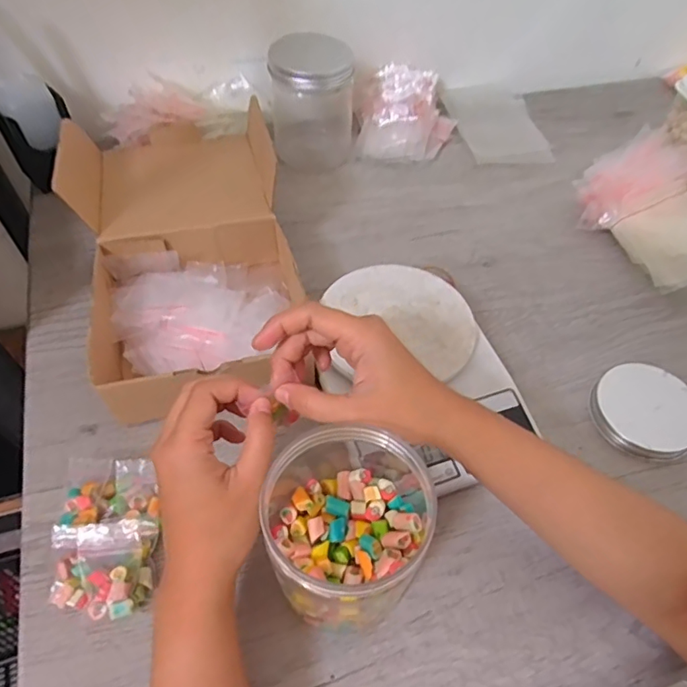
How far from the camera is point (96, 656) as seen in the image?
1.025 feet

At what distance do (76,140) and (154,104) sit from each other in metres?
0.107

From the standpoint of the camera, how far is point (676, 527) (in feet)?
0.968

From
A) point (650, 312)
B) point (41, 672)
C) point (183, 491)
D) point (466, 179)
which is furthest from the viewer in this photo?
point (466, 179)

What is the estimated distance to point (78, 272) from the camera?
1.733 ft

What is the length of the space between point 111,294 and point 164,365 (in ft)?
0.302

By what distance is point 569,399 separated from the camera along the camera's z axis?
1.456 feet

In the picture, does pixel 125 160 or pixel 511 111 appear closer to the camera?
pixel 125 160

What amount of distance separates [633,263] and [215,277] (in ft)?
1.408

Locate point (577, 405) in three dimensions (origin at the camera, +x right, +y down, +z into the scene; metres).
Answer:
(0.205, 0.057, 0.440)

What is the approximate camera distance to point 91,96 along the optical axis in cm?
63.2

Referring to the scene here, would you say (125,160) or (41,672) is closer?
(41,672)

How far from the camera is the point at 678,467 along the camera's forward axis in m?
0.405

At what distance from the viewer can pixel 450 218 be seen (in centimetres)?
59.0

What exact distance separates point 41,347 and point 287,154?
0.343m

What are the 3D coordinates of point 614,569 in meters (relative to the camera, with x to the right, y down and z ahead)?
(0.166, 0.139, 0.292)

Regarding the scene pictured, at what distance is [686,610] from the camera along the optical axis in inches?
10.89

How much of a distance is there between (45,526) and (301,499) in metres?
0.197

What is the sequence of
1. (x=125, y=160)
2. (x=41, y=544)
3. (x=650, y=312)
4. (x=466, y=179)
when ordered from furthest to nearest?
(x=466, y=179) → (x=125, y=160) → (x=650, y=312) → (x=41, y=544)

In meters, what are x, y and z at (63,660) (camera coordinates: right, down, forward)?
(-0.178, 0.202, 0.310)

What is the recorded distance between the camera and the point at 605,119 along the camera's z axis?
72.1cm

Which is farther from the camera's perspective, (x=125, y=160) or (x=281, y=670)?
(x=125, y=160)

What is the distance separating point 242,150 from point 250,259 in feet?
0.453
